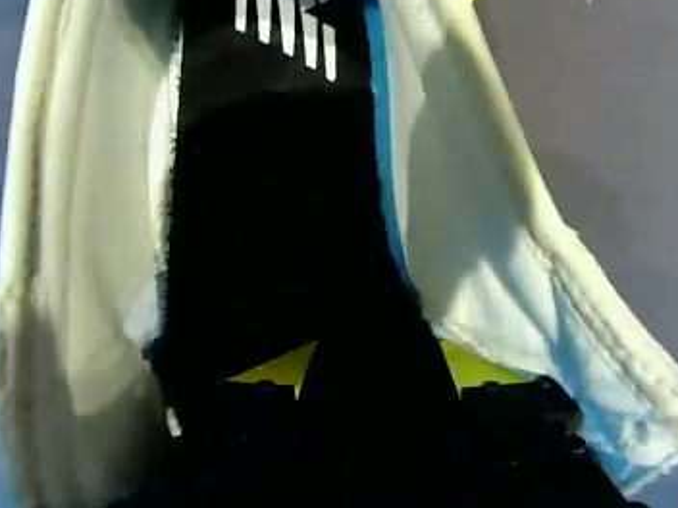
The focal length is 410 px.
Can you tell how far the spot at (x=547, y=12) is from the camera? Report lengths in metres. 0.128 metres.
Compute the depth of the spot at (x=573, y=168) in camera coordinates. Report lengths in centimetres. 14.1 centimetres.
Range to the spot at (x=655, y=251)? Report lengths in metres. 0.151 metres.
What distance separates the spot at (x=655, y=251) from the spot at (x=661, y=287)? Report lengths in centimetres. 2.1 centimetres.
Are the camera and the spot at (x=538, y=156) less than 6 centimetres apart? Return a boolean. False
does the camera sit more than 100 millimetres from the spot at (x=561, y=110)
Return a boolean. True
